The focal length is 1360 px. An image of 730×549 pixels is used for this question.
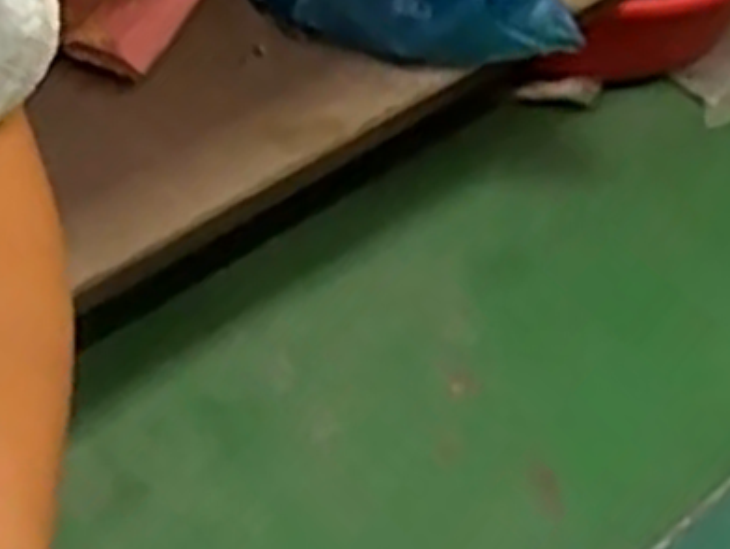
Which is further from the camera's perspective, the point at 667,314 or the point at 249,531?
the point at 667,314

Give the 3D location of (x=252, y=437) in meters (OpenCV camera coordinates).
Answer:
(-0.102, 0.148, 1.240)

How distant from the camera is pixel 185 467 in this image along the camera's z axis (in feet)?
3.974

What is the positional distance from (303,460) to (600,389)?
11.25 inches

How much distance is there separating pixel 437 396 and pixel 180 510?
26.0 centimetres

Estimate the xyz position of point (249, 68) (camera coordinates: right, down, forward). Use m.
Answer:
(-0.104, -0.186, 1.227)

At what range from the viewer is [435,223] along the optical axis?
1.360m

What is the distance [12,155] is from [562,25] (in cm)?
83.6

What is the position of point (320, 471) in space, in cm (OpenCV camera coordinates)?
(-4.0, 17.8, 123.4)

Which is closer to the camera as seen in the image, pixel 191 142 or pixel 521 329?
pixel 191 142

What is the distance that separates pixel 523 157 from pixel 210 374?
1.312 ft

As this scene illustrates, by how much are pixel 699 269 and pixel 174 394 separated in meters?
0.543

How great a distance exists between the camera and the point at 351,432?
1256 millimetres

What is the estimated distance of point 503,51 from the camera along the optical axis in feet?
3.798

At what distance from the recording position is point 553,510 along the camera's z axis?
1212 millimetres

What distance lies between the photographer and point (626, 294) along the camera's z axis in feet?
4.423

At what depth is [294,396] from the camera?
1268 millimetres

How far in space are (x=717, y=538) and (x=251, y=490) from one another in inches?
33.69

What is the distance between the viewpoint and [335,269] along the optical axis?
1.335 m

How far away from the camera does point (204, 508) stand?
1.190 meters

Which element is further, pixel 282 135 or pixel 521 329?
pixel 521 329
